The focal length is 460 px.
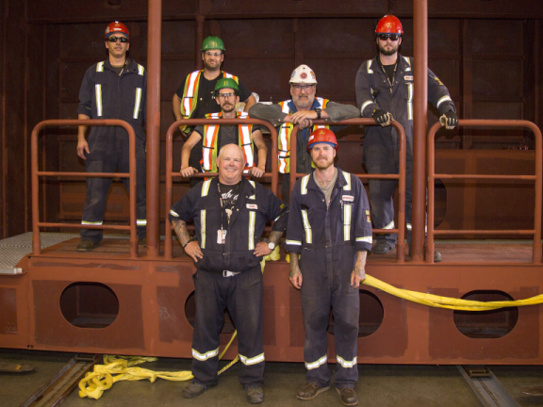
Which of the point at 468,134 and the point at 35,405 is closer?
the point at 35,405

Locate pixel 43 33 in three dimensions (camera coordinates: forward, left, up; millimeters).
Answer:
(7528, 3704, 2769)

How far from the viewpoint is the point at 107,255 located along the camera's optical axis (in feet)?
14.6

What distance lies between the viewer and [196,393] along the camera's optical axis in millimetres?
3890

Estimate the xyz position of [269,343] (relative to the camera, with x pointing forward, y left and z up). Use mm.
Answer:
(4177, 21, -1275)

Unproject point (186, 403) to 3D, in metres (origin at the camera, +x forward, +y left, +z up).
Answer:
(3.81, 0.71, -1.66)

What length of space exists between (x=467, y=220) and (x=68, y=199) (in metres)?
6.05

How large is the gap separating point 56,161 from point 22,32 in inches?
81.1

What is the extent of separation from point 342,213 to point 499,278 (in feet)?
5.37

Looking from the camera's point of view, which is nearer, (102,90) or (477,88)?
(102,90)

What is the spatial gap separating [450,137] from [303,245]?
475 cm

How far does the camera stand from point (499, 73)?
748 cm

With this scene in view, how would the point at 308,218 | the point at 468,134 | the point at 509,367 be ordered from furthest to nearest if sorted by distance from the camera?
1. the point at 468,134
2. the point at 509,367
3. the point at 308,218

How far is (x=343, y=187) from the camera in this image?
3.70 m

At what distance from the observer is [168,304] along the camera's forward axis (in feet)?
14.0

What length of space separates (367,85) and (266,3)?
128 inches

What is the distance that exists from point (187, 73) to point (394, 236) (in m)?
4.78

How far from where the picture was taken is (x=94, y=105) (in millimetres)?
4931

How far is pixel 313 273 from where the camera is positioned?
12.2 feet

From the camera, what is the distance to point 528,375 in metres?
4.40

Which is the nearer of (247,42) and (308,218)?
(308,218)

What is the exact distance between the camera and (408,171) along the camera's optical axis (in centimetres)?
452

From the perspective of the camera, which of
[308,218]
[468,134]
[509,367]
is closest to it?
[308,218]
